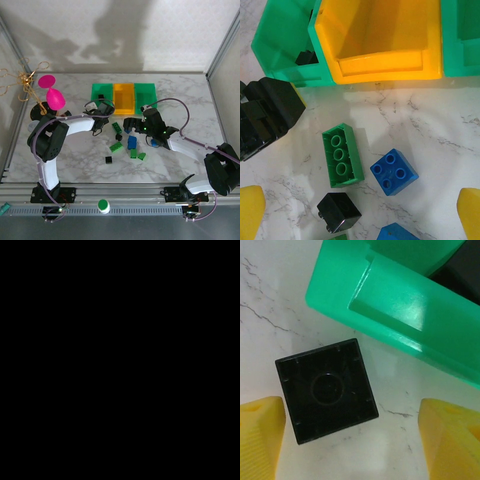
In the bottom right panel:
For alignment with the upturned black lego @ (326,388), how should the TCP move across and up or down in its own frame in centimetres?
left: 1.0 / up: 1.3
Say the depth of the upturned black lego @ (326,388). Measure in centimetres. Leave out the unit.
8.7
